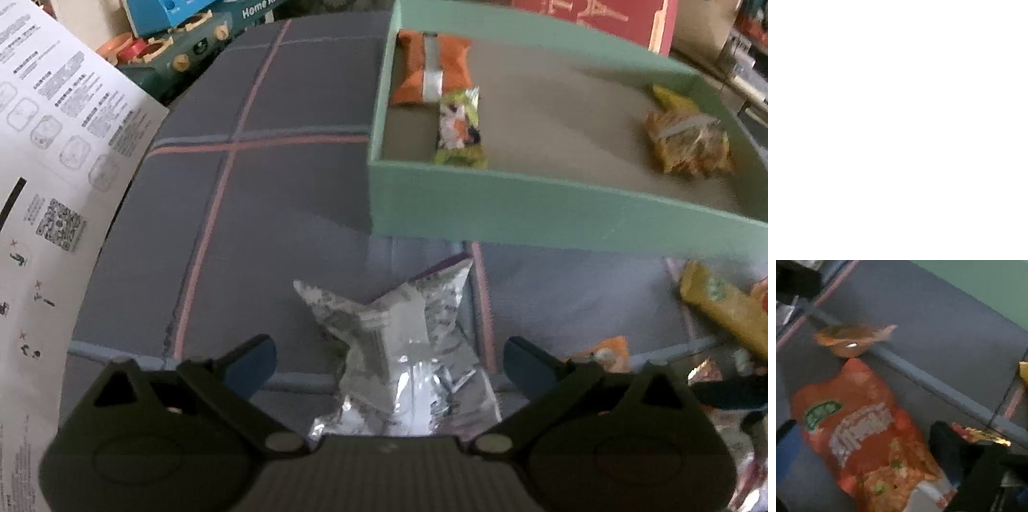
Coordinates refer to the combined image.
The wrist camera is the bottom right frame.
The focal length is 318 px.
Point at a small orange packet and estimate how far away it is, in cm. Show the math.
Position in the image: (852, 335)
Endpoints: (815, 340), (879, 342)
Size in the image = √((879 - 815)² + (342 - 340)²) = 64 px
True size ≈ 4.2 cm
Distance = focal length · true size / size in the image = 318 · 4.2 / 64 = 20.9 cm
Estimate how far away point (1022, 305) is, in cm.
19.1
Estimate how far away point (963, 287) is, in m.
0.225
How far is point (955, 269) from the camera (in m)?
0.215
